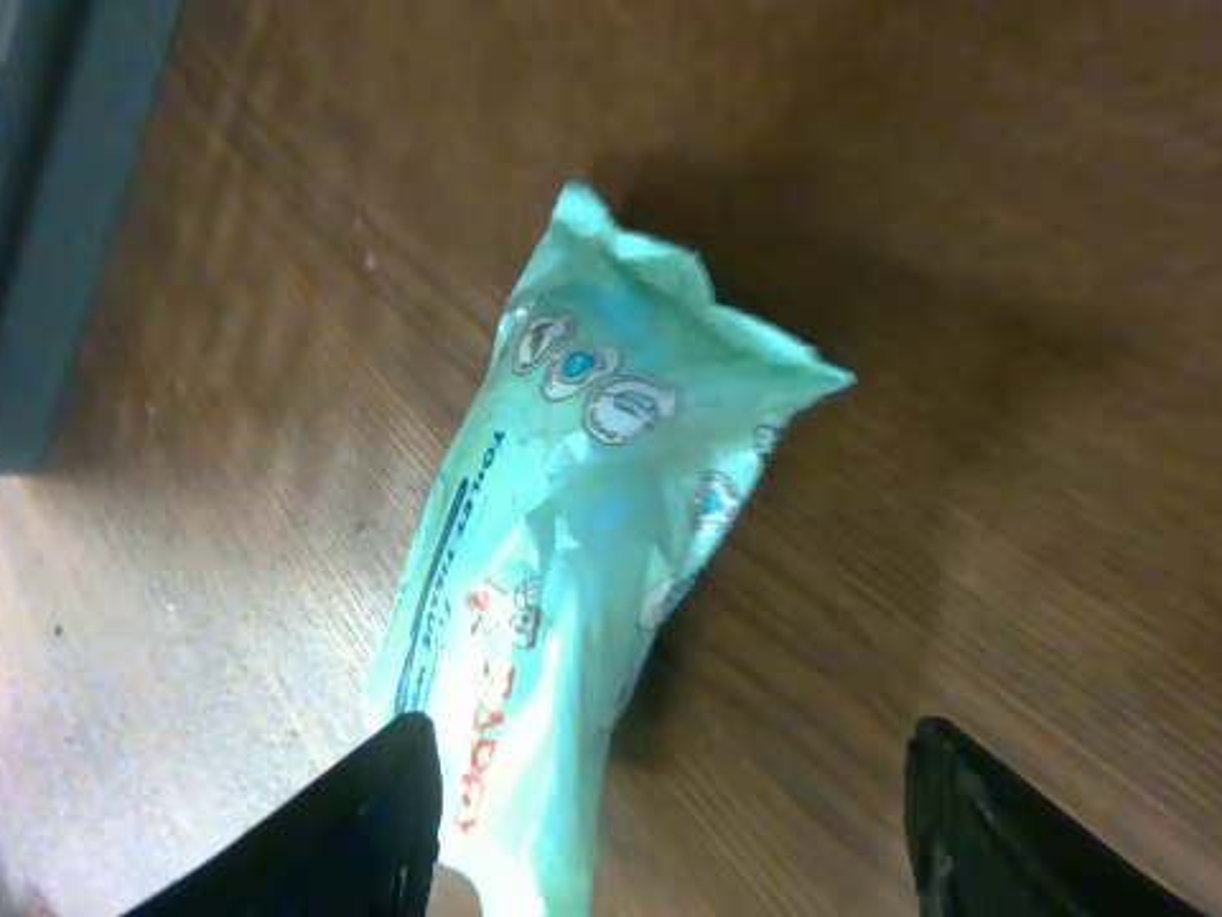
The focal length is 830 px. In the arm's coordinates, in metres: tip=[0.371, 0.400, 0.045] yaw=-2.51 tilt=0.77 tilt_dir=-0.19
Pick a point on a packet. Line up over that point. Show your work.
Packet: pixel (574, 574)
Going straight down, the gripper lands at: (839, 693)
Offset right in the image ≈ -0.026 m
Offset up in the image ≈ 0.020 m
Image right, in the arm's axes = (cos(yaw), sin(yaw)) = (cos(-2.51), sin(-2.51)) = (-0.807, -0.590)
Image up, in the arm's axes = (-sin(yaw), cos(yaw)) = (0.590, -0.807)
Move = offset right × image right + offset up × image up = -0.026 × (-0.807, -0.590) + 0.020 × (0.590, -0.807) = (0.033, -0.001) m
New position = tip + move = (0.371, 0.400) + (0.033, -0.001) = (0.404, 0.399) m
Distance to move = √(0.033² + (-0.001)²) = 0.033 m
Already lined up (within 0.02 m)? 0.033 ≥ 0.02, so no
